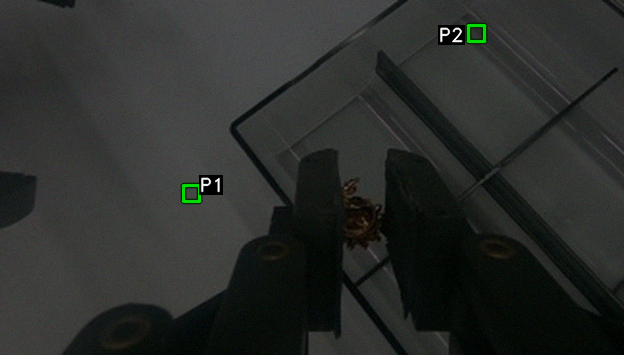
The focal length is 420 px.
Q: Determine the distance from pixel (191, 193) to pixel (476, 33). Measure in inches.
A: 5.5 inches.
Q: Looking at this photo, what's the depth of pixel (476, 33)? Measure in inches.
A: 6.9 inches.
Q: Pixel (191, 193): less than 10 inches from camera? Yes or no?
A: Yes.
